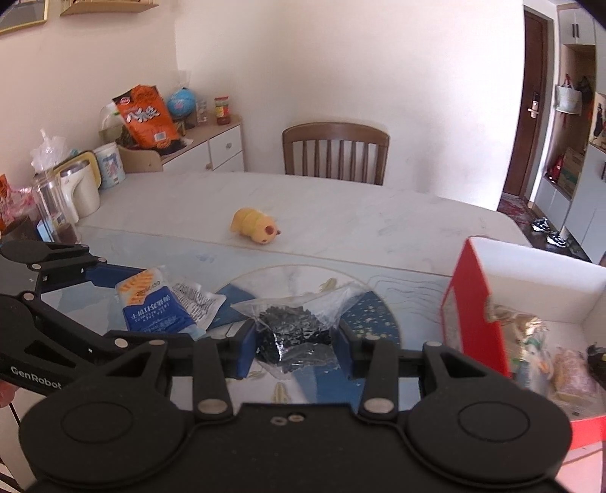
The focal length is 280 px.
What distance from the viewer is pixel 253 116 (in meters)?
1.204

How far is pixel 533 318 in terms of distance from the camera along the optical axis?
0.232 metres

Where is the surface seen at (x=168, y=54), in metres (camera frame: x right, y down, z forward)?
(-0.629, -1.004, 1.013)

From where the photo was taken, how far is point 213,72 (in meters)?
1.096

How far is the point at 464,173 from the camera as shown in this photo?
1.088 meters

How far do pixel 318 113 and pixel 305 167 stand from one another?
0.833 ft

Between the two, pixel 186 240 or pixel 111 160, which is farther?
pixel 111 160

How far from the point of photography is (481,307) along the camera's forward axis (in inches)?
8.10

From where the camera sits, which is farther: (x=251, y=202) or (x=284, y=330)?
(x=251, y=202)

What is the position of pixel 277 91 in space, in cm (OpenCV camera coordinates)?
(-8.7, -74.7, 110.3)

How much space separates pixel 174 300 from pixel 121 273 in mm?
60

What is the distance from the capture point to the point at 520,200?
231.3 cm

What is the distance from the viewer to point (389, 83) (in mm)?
962

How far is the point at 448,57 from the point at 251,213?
1.082 m

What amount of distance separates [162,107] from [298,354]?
2.768 ft

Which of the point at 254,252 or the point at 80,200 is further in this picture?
the point at 80,200

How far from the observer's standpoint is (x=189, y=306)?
0.318 m

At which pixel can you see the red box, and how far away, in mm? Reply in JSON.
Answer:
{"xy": [477, 303], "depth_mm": 216}
